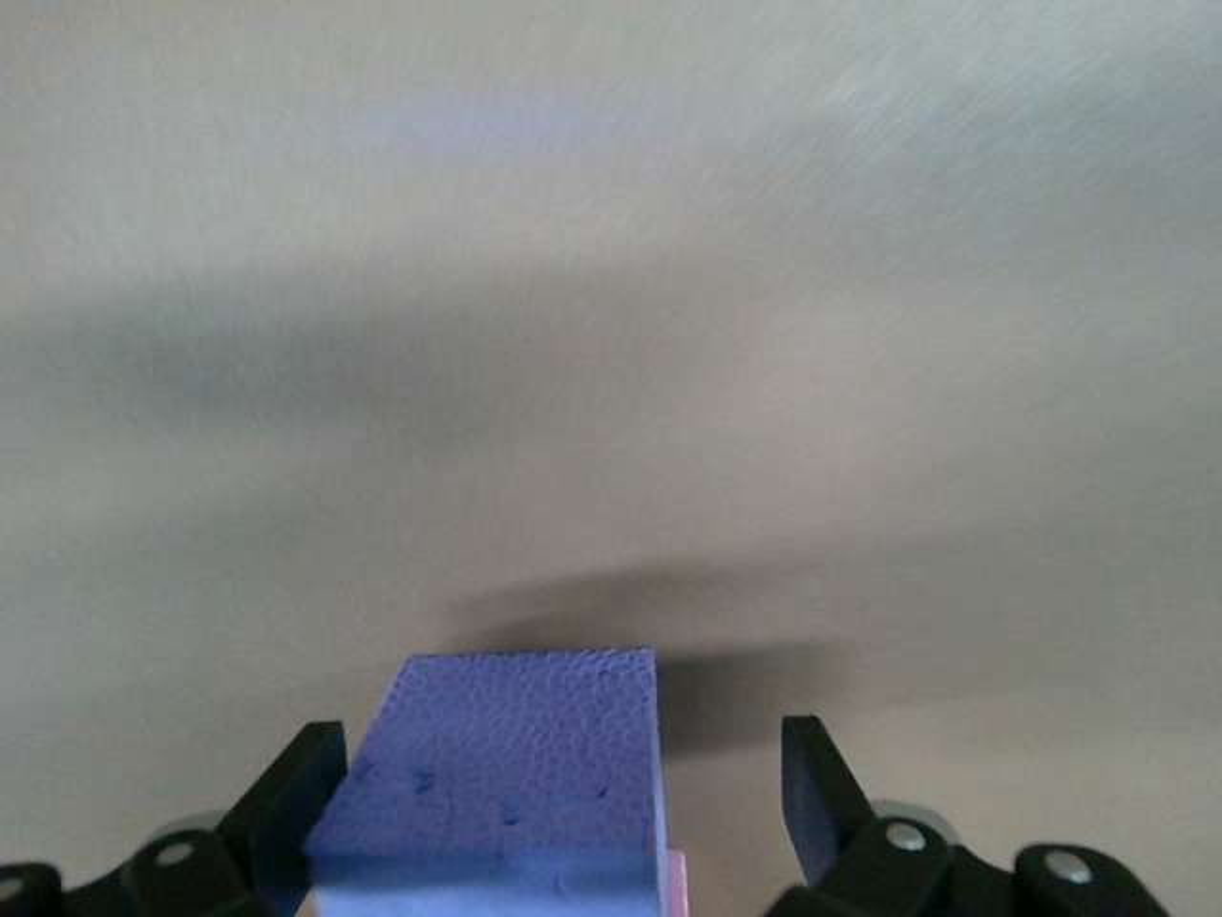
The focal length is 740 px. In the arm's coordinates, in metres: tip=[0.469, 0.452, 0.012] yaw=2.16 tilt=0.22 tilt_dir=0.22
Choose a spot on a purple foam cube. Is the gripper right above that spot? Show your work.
Purple foam cube: at (493, 774)
Spot straight below the gripper: (576, 684)
Offset right in the picture ≈ -0.010 m
Offset up in the picture ≈ 0.010 m, ignoring height (the point only appears below the landing spot because of the viewpoint)
Picture right, in the arm's axes = (cos(yaw), sin(yaw)) = (cos(2.16), sin(2.16)) = (-0.556, 0.831)
Picture up, in the arm's axes = (-sin(yaw), cos(yaw)) = (-0.831, -0.556)
Move = offset right × picture right + offset up × picture up = -0.010 × (-0.556, 0.831) + 0.010 × (-0.831, -0.556) = (-0.003, -0.014) m
Goal = tip + move = (0.469, 0.452) + (-0.003, -0.014) = (0.466, 0.438) m
Length of the move = √((-0.003)² + (-0.014)²) = 0.014 m
Lined up (within 0.02 m)? 0.014 < 0.02, so yes
